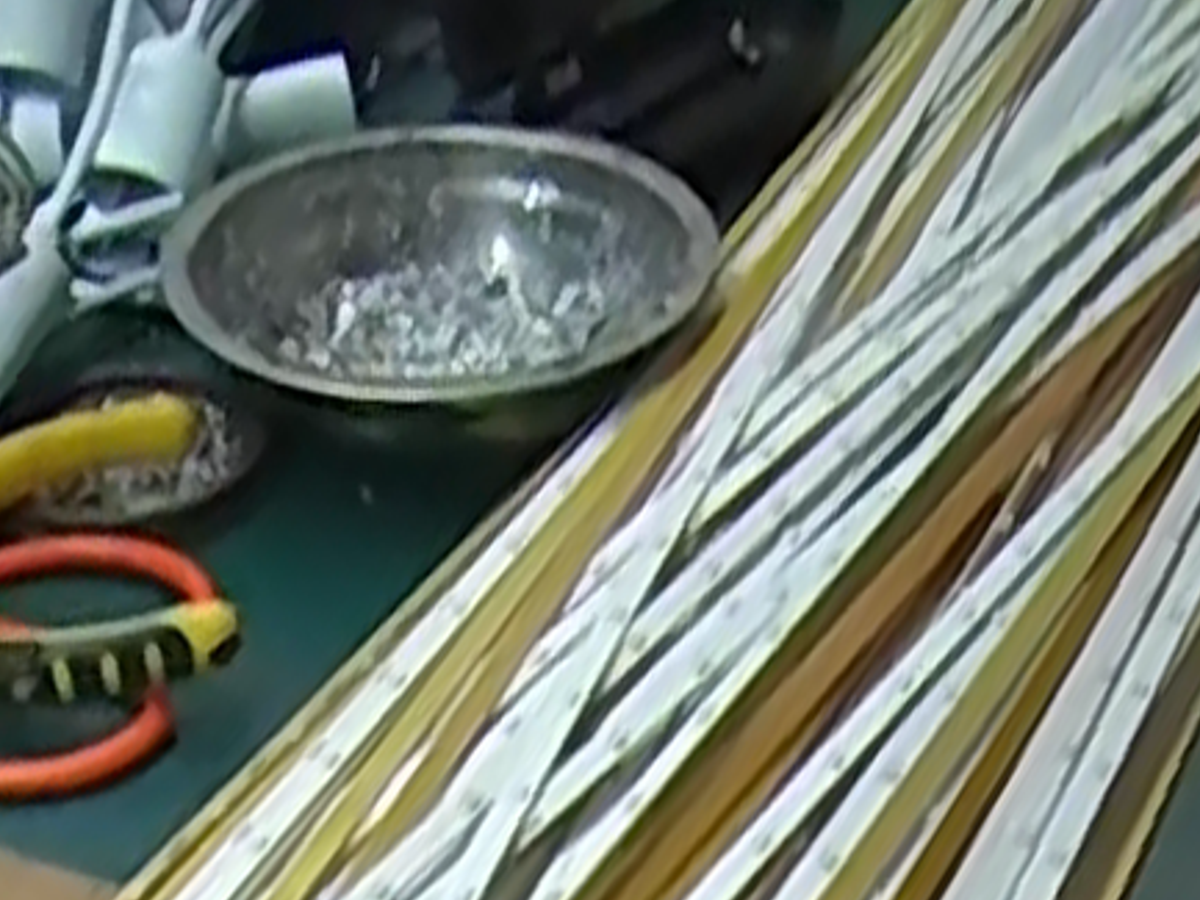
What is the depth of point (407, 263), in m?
0.509
